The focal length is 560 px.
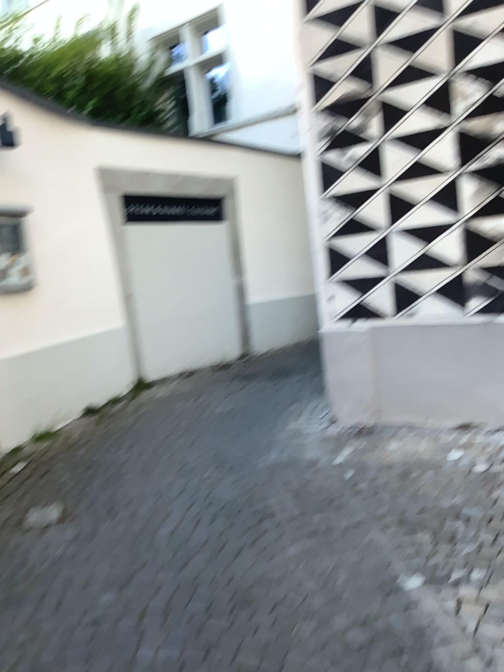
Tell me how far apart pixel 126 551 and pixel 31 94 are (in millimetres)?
3692

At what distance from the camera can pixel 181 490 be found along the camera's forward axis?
2.90 m

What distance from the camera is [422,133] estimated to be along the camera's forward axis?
10.5ft

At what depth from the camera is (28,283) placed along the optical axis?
158 inches

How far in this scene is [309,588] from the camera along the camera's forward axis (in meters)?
2.05

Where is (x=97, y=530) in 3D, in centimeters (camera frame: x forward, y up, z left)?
(256, -92, 70)

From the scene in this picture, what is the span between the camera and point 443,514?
2439mm

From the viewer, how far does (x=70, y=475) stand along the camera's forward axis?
3.19 m

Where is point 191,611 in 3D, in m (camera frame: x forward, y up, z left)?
(1.96, -0.98, 0.21)

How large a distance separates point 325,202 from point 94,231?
2.30 meters

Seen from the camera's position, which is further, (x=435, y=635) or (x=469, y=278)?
(x=469, y=278)

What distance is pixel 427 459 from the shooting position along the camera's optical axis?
9.70 ft

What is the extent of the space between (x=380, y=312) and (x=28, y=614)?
250 cm

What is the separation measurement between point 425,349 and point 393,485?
1.00m

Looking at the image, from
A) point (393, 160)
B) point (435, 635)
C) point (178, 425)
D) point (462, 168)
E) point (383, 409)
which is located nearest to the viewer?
point (435, 635)

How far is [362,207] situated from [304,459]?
1572mm

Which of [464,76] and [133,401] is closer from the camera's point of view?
[464,76]

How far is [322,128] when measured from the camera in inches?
140

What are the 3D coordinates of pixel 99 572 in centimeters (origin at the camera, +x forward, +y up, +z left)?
(223, -97, 60)

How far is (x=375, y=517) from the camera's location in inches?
99.1

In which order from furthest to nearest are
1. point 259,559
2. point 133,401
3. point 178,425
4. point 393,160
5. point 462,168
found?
point 133,401, point 178,425, point 393,160, point 462,168, point 259,559

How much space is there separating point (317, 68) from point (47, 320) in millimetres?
2585

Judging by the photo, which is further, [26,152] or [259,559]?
[26,152]
